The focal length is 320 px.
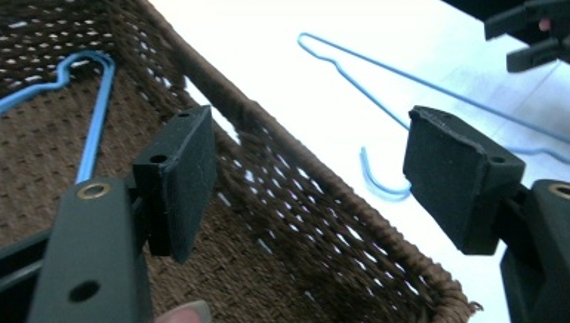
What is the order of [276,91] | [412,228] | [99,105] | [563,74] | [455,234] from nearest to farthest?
[455,234] < [412,228] < [99,105] < [276,91] < [563,74]

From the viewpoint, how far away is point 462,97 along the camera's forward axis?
404 millimetres

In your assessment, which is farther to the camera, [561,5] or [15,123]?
[561,5]

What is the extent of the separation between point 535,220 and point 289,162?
0.127 meters

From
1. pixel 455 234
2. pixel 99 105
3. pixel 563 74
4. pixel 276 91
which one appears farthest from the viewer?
pixel 563 74

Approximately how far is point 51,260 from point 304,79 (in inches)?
13.99

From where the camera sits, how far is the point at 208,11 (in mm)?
445

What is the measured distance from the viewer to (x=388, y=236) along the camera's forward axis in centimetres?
14.3

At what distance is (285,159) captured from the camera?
0.605 ft

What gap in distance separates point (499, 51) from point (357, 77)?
257 mm

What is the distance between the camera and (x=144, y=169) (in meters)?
0.076

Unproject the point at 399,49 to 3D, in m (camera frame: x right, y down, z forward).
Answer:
(0.162, -0.159, 0.450)

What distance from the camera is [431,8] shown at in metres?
0.536

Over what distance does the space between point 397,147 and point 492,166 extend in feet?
0.896

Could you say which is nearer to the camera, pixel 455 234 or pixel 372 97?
pixel 455 234

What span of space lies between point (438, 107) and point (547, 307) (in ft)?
1.215

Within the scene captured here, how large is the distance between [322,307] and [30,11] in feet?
1.129

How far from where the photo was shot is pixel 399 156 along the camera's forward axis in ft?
1.085

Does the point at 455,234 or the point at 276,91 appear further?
the point at 276,91

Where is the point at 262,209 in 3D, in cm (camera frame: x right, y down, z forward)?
(-1.5, 3.3, 22.3)

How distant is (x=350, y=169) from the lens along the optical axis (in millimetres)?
313

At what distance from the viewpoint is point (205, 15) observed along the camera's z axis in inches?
17.21

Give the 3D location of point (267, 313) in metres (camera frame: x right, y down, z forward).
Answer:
(-0.012, 0.104, 0.222)
